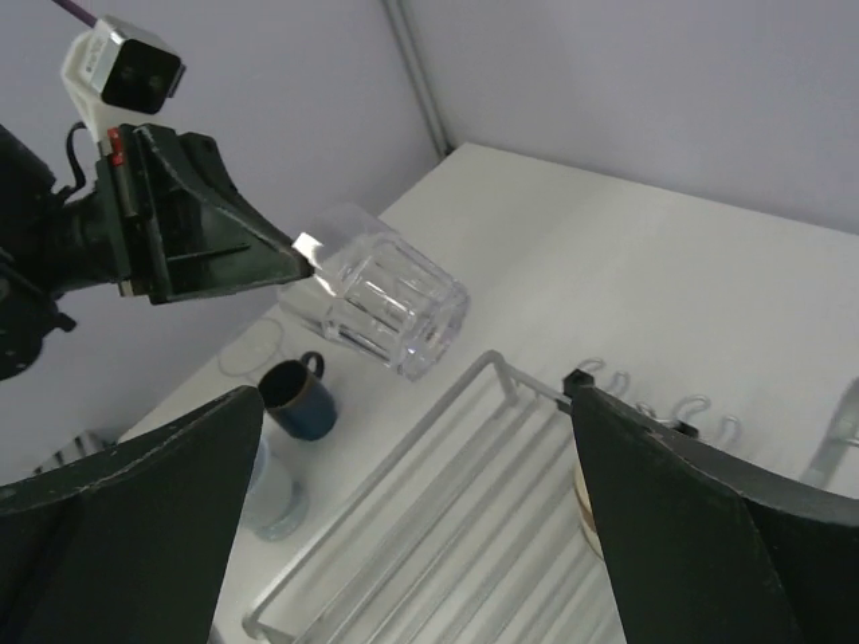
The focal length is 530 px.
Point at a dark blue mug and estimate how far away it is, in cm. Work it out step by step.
Position in the image: (297, 399)
Endpoints: (285, 361), (315, 438)
Apparent span = √((315 - 285)² + (438 - 361)²) = 83 px
Actual span ≈ 9.1 cm
Depth = focal length · actual span / apparent span = 530 · 9.1 / 83 = 58.1 cm
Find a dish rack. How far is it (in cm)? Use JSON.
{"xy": [458, 544], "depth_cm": 46.2}
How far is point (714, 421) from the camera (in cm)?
45.8
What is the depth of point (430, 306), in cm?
29.2
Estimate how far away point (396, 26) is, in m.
0.79
